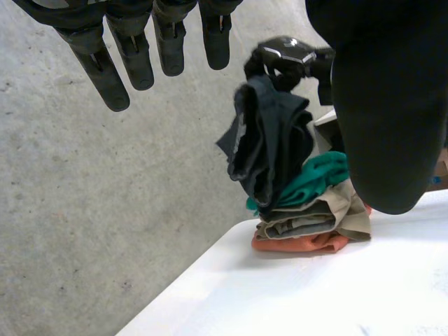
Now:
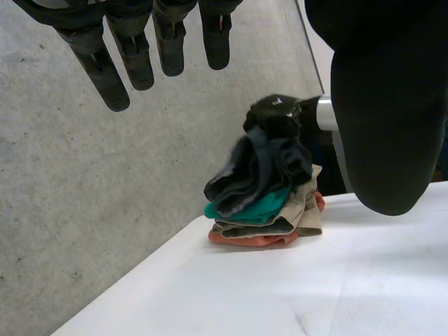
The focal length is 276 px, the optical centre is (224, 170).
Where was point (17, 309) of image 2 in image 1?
[76, 317]
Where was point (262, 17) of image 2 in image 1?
[285, 20]
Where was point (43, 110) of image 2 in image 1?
[90, 127]
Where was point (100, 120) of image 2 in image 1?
[140, 133]
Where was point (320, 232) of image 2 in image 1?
[369, 238]
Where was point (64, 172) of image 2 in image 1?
[110, 186]
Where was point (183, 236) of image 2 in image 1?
[224, 245]
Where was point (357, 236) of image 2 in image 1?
[414, 241]
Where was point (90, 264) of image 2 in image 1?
[138, 274]
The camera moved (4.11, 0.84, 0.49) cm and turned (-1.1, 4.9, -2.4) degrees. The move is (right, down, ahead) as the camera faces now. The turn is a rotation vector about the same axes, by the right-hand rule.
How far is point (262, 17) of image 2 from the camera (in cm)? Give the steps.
Match in image 1: (285, 20)
Lens distortion: small
Corrected for the turn = (285, 20) rotated by (1.1, -4.9, 2.4) degrees = (267, 18)
Shift in x = 267 - 262 = 5 px, too small to triangulate
Estimated depth ≈ 175.6 cm
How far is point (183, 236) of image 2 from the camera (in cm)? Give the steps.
Match in image 1: (224, 245)
Lens distortion: small
Corrected for the turn = (224, 245) rotated by (1.1, -4.9, 2.4) degrees = (197, 239)
Shift in x = 197 - 183 = 14 px
Pixels from centre = 197 - 224 = -27 px
Depth = (focal length · move right - pixels from centre · move ahead) / shift = (276 · 4.11 - (-27) · 0.49) / 14 = (1134.36 - (-13.23)) / 14 = 1147.59 / 14 = 82.0 cm
